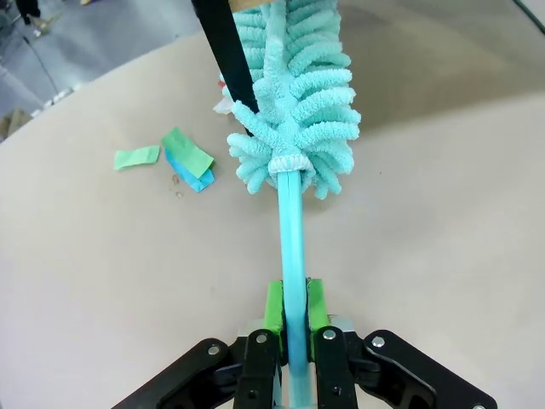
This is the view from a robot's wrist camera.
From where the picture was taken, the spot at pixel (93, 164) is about twenty-six centimetres away.
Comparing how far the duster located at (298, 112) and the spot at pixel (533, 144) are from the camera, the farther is the spot at pixel (533, 144).
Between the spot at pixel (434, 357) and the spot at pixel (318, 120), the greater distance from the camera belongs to the spot at pixel (434, 357).
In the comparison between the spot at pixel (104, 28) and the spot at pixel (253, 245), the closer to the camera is the spot at pixel (253, 245).
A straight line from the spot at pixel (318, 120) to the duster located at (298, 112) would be one centimetre long.
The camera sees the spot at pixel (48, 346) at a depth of twenty-one centimetres.
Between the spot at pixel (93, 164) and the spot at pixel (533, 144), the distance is forty-one centimetres.
